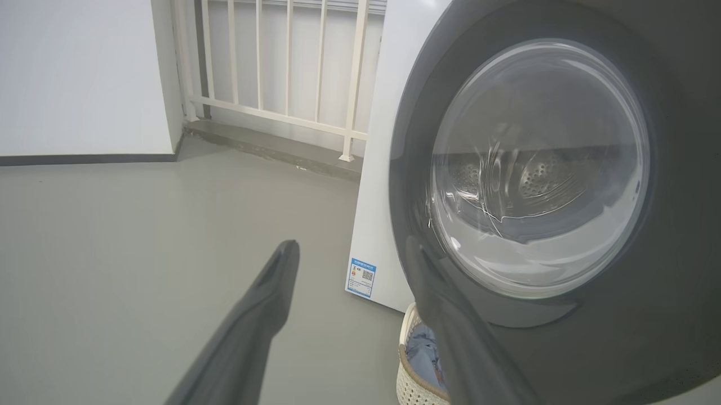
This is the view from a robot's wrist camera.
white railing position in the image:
column 260, row 84
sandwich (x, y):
not visible
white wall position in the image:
column 79, row 73
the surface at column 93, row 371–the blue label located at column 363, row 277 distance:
23.1 inches
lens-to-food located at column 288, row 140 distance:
no food in view
